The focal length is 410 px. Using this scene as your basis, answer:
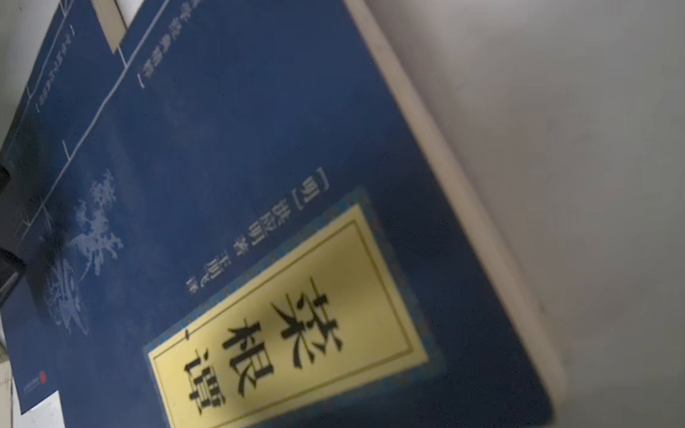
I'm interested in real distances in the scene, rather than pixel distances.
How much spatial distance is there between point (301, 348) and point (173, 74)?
8.1 cm

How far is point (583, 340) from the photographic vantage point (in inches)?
3.33

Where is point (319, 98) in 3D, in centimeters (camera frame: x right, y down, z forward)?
(-0.6, -2.3, 8.8)

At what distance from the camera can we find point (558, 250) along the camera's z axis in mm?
86

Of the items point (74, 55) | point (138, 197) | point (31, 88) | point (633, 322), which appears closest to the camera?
point (633, 322)

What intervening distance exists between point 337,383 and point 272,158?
0.050m

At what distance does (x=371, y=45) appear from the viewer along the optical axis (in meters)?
0.082

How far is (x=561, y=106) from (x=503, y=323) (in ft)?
0.134

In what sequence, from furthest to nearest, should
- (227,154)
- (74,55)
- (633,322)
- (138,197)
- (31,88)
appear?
(31,88)
(74,55)
(138,197)
(227,154)
(633,322)

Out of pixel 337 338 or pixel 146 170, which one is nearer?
pixel 337 338

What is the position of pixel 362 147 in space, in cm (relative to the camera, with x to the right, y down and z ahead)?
(0.3, -1.2, 8.3)

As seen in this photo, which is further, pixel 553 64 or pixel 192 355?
pixel 192 355

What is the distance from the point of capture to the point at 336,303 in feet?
0.283

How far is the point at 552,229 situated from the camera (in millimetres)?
86

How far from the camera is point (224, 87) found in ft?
0.339

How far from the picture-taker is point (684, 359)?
0.077 m

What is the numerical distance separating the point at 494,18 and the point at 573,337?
0.201 ft

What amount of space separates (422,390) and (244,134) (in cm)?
6.7

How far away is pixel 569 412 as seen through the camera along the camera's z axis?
86mm

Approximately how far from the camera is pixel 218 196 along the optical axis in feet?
0.345

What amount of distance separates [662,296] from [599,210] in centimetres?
1.7

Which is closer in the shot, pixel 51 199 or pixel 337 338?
pixel 337 338

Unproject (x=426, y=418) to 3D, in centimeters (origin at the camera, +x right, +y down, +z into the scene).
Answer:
(1.5, 3.6, 7.6)
